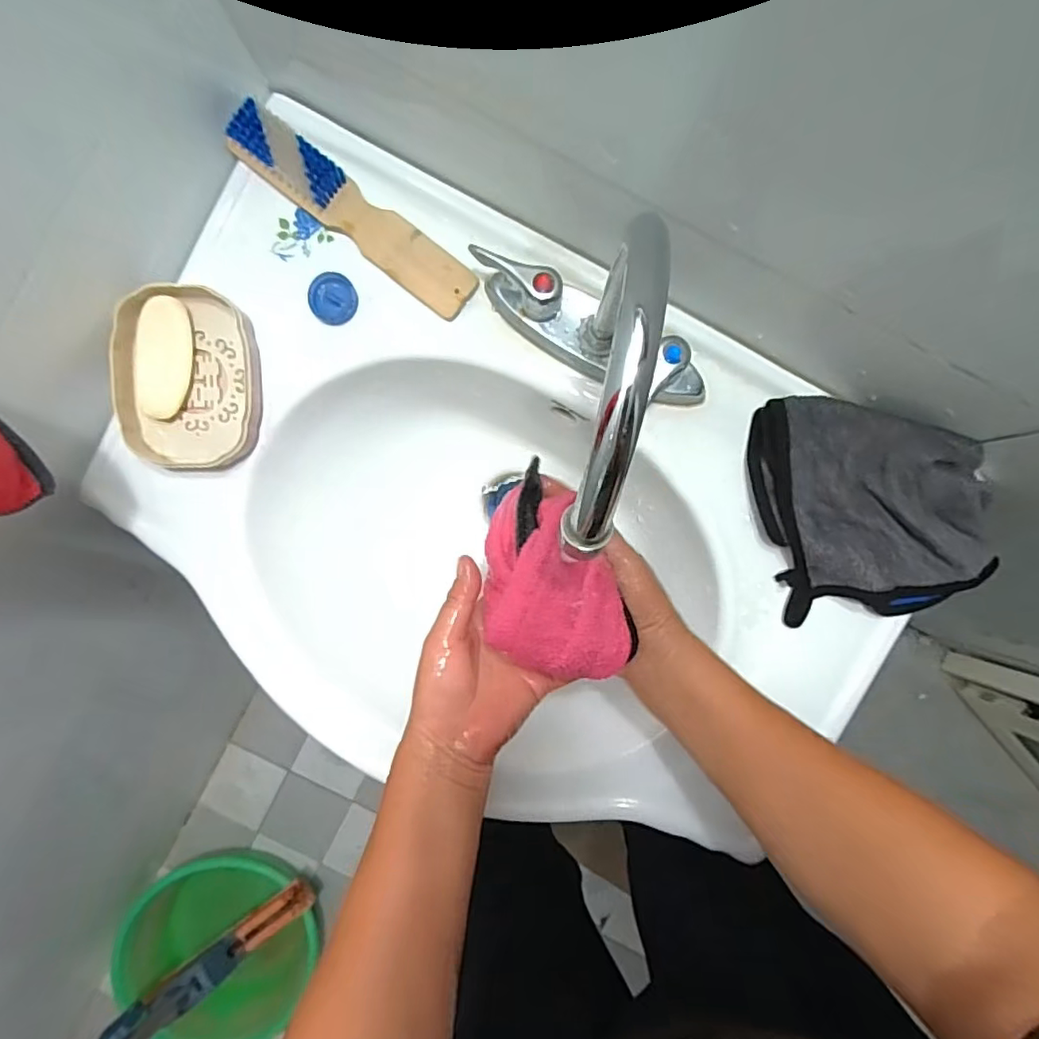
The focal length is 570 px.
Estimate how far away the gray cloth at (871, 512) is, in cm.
41.8
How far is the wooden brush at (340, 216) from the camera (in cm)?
42.8
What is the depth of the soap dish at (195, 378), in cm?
43.3
